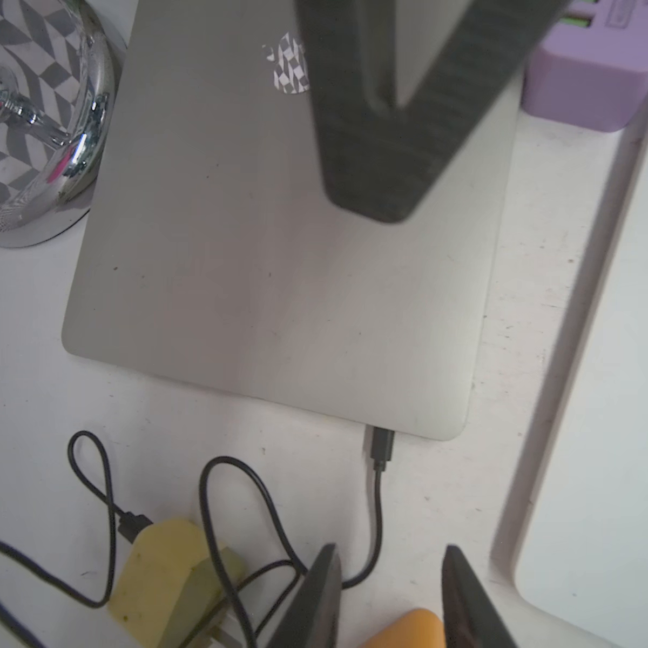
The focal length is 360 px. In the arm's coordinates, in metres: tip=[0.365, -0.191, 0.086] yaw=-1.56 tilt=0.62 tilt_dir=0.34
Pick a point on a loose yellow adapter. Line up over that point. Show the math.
Loose yellow adapter: at (162, 577)
Going straight down, the gripper lands at: (400, 478)
Offset right in the picture ≈ -0.095 m
Offset up in the picture ≈ -0.034 m
Picture right, in the arm's axes = (cos(yaw), sin(yaw)) = (cos(-1.56), sin(-1.56)) = (0.011, -1.000)
Picture up, in the arm's axes = (-sin(yaw), cos(yaw)) = (1.000, 0.011)
Move = offset right × picture right + offset up × picture up = -0.095 × (0.011, -1.000) + (-0.034) × (1.000, 0.011) = (-0.035, 0.095) m
Target = tip + move = (0.365, -0.191) + (-0.035, 0.095) = (0.330, -0.096) m
Length of the move = √((-0.035)² + 0.095²) = 0.101 m
Lined up to begin with (within 0.02 m)? 0.101 ≥ 0.02, so no
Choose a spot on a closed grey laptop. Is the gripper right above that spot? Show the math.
Closed grey laptop: at (274, 281)
Going straight down, the gripper lands at: (400, 478)
Offset right in the picture ≈ -0.054 m
Offset up in the picture ≈ 0.084 m
Picture right, in the arm's axes = (cos(yaw), sin(yaw)) = (cos(-1.56), sin(-1.56)) = (0.011, -1.000)
Picture up, in the arm's axes = (-sin(yaw), cos(yaw)) = (1.000, 0.011)
Move = offset right × picture right + offset up × picture up = -0.054 × (0.011, -1.000) + 0.084 × (1.000, 0.011) = (0.083, 0.055) m
Target = tip + move = (0.365, -0.191) + (0.083, 0.055) = (0.448, -0.136) m
Length of the move = √(0.083² + 0.055²) = 0.100 m
Lined up (within 0.02 m)? 0.100 ≥ 0.02, so no
